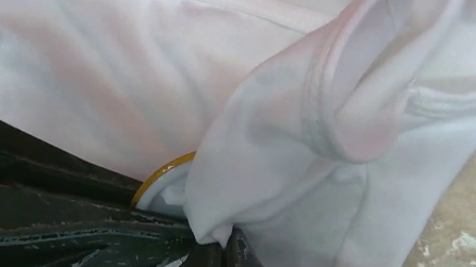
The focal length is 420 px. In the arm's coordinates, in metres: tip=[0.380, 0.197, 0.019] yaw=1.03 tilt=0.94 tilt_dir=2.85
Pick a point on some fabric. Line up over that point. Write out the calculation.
Fabric: pixel (332, 64)
Going straight down, the gripper lands at: (225, 237)
Offset right in the picture ≈ 0.041 m
Offset up in the picture ≈ 0.044 m
Picture right, in the arm's axes = (cos(yaw), sin(yaw)) = (cos(1.03), sin(1.03)) = (0.515, 0.857)
Picture up, in the arm's axes = (-sin(yaw), cos(yaw)) = (-0.857, 0.515)
Move = offset right × picture right + offset up × picture up = 0.041 × (0.515, 0.857) + 0.044 × (-0.857, 0.515) = (-0.017, 0.058) m
Goal = tip + move = (0.380, 0.197) + (-0.017, 0.058) = (0.363, 0.255) m
Length of the move = √((-0.017)² + 0.058²) = 0.060 m
Lined up before the move (within 0.02 m)? 0.060 ≥ 0.02, so no
